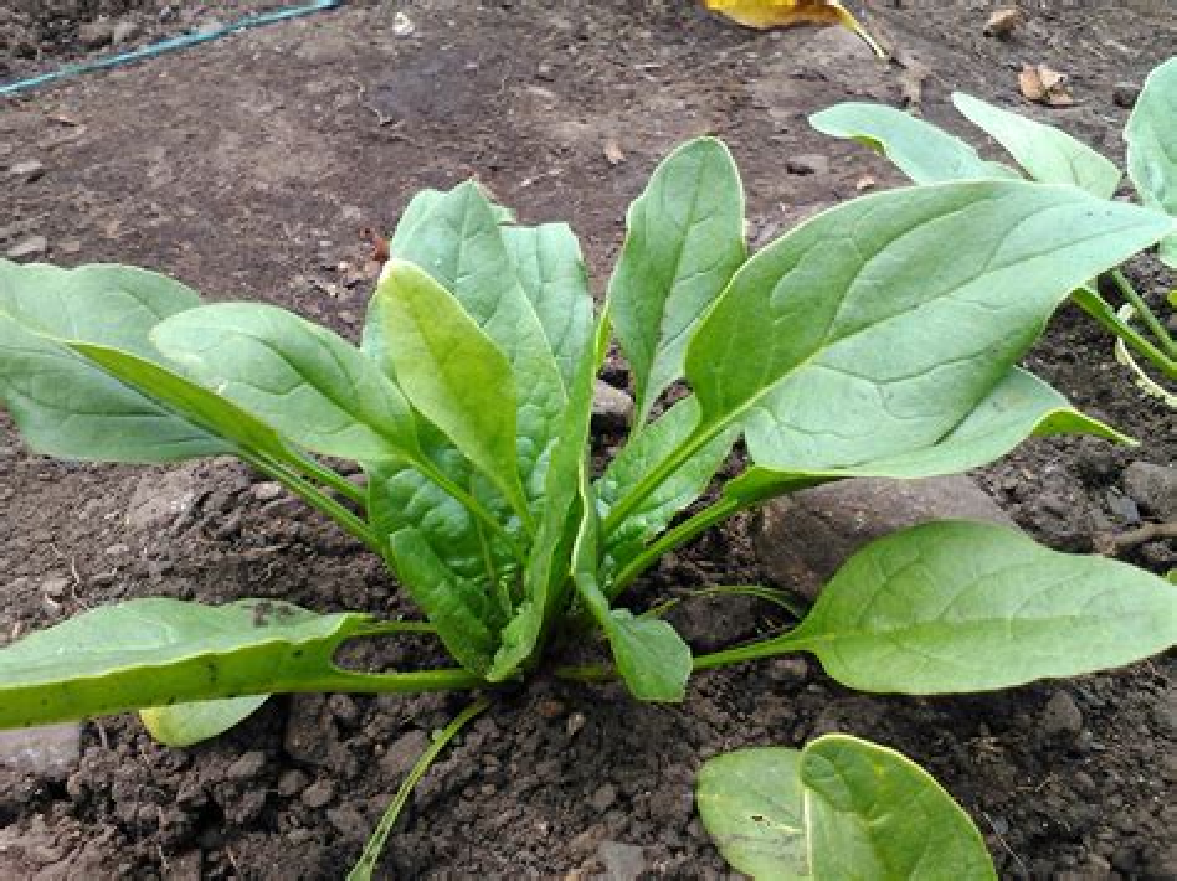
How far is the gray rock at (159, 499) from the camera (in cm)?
32.4
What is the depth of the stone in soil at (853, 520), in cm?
28.2
